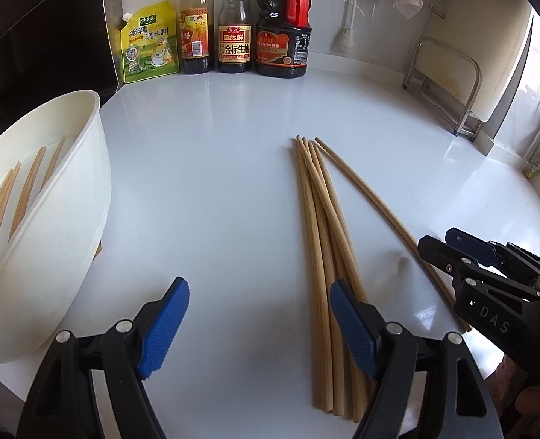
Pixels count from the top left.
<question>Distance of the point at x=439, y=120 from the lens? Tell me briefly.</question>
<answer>Around 35.7 cm.</answer>
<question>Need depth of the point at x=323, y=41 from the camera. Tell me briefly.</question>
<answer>About 38.3 cm.</answer>
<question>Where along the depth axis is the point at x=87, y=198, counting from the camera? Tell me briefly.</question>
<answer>Depth: 10.8 cm.</answer>
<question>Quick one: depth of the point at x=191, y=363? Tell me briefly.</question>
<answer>About 10.6 cm.</answer>
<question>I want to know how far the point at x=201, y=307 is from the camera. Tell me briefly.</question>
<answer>Close to 12.7 cm.</answer>
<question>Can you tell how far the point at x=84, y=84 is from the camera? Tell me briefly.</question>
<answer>Estimated at 30.1 cm.</answer>
